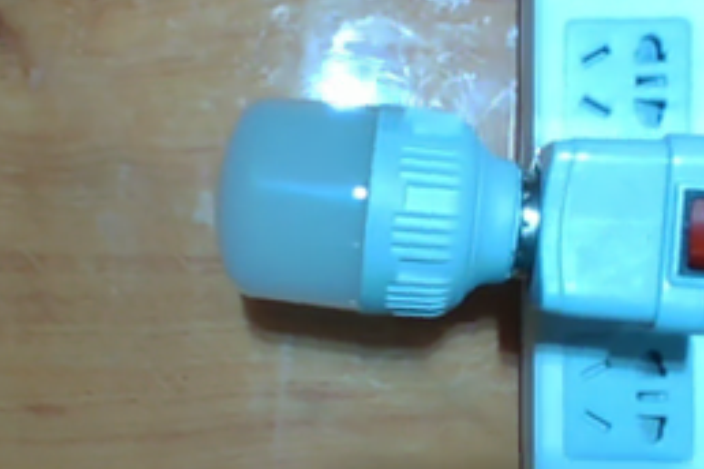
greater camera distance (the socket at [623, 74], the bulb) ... The socket.
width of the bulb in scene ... 0.05 m.
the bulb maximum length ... 0.07 m.
